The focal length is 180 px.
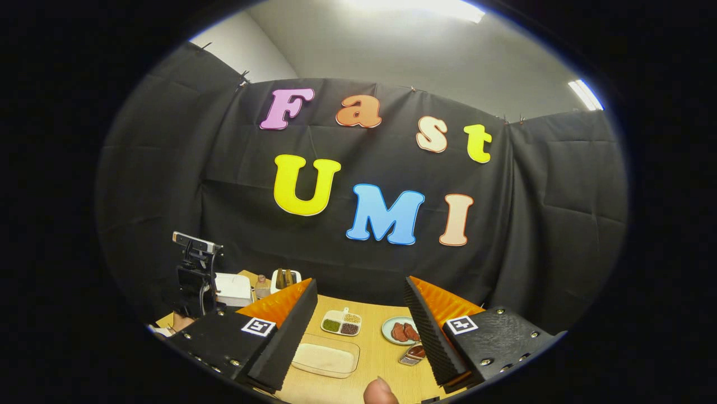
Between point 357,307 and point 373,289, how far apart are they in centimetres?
15.6

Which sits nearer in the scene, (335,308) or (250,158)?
(335,308)

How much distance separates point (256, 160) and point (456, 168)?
1034mm

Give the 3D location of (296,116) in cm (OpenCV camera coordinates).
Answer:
(-33.2, -51.9, 78.0)

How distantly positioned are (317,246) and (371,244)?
254 mm

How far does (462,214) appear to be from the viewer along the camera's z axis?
83.6 cm

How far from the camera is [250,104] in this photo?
75.1 cm

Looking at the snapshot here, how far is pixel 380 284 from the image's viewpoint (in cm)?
84.2

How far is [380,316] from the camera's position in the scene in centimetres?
65.9

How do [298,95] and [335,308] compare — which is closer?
[335,308]

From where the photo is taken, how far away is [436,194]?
2.735ft

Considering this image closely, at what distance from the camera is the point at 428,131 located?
32.65 inches

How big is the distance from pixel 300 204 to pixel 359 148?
40.4cm

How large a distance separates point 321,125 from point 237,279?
33.76 inches

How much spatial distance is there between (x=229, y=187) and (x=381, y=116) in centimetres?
90.1

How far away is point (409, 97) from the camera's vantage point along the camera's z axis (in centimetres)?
82.2

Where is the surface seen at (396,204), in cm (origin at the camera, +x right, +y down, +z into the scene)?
(16.7, -0.4, 82.6)

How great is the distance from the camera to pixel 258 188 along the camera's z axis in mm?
782

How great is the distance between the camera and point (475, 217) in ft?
2.75

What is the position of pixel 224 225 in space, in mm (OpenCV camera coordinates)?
(-743, 124, 775)
